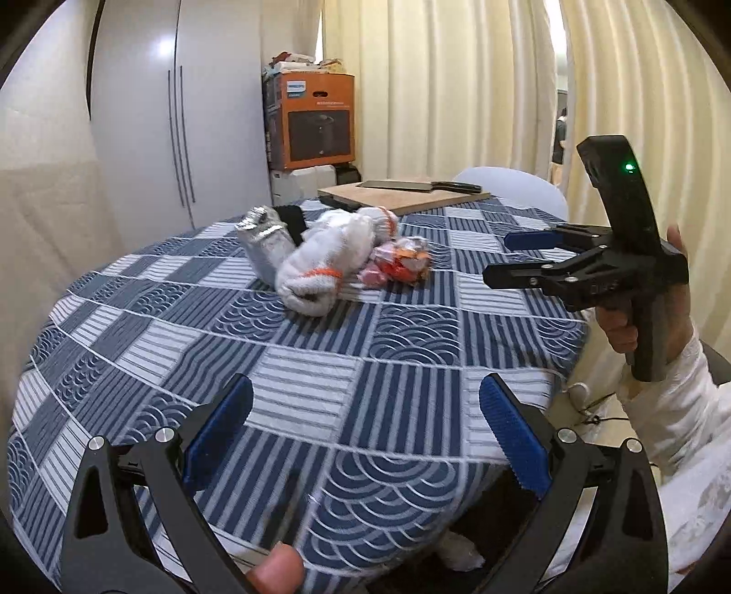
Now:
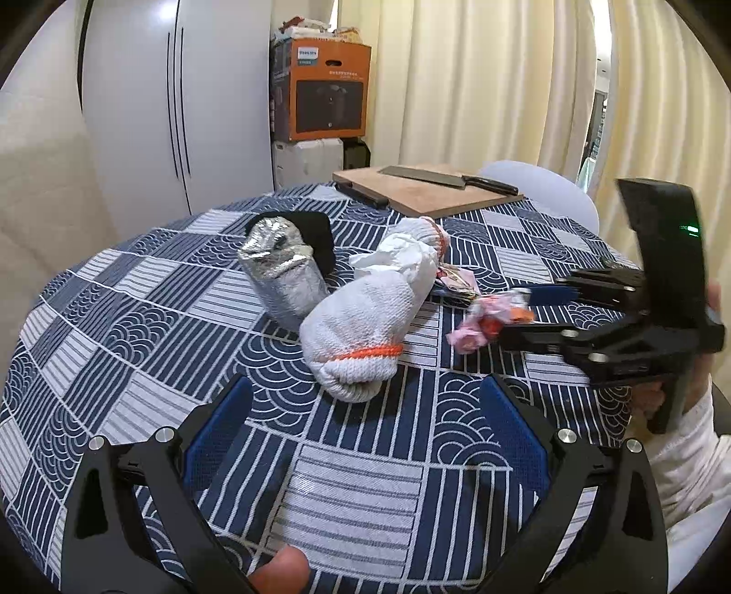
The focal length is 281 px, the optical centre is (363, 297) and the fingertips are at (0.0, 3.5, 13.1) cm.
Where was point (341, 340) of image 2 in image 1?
[297, 270]
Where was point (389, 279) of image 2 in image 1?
[330, 231]
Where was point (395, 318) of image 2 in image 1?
[332, 251]
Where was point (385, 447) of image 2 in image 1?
[332, 346]
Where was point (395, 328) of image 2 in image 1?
[333, 258]
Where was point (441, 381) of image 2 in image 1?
[382, 310]
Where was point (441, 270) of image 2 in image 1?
[387, 240]
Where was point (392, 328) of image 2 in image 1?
[330, 258]
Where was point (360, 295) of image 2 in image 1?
[311, 241]
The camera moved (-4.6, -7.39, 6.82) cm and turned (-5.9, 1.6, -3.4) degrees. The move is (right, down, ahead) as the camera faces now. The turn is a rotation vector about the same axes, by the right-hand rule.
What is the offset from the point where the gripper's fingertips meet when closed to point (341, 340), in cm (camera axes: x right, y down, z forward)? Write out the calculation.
Match in image 1: (297, 270)
Lens distortion: small
Without the rotation = (297, 270) rotated by (5.9, -1.6, 3.4) degrees = (290, 236)
Shift in y = 236 - 340 = -104 px
Pixels from centre = 236 - 297 = -61 px
Depth = (focal length * move down - pixels from centre * move ahead) / shift = (281 * (-7.39) - (-61) * 6.82) / (-104) = (-2076.59 - (-416.02)) / (-104) = -1660.57 / (-104) = 16.0 cm
Right of the camera = (x - centre x) * depth / focal length = (341 - 363) * 16.0 / 281 = -1.3 cm
Down from the camera = (y - centre y) * depth / focal length = (340 - 297) * 16.0 / 281 = 2.4 cm
From the fingertips = (right, down, depth) - fingertips = (-1.3, 2.4, 16.0) - (0.0, 3.5, 13.1) = (-1.3, -1.1, 2.9) cm
Between the fingers? no
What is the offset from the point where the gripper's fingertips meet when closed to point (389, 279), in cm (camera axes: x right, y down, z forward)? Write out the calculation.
Match in image 1: (330, 231)
Lens distortion: small
Without the rotation = (330, 231) rotated by (5.9, -1.6, 3.4) degrees = (326, 197)
Shift in y = 197 - 279 = -82 px
Pixels from centre = 197 - 297 = -100 px
Depth = (focal length * move down - pixels from centre * move ahead) / shift = (281 * (-7.39) - (-100) * 6.82) / (-82) = (-2076.59 - (-682)) / (-82) = -1394.59 / (-82) = 17.0 cm
Right of the camera = (x - centre x) * depth / focal length = (389 - 363) * 17.0 / 281 = 1.6 cm
Down from the camera = (y - centre y) * depth / focal length = (279 - 297) * 17.0 / 281 = -1.1 cm
From the fingertips = (right, down, depth) - fingertips = (1.6, -1.1, 17.0) - (0.0, 3.5, 13.1) = (1.6, -4.6, 3.9) cm
Between the fingers? no
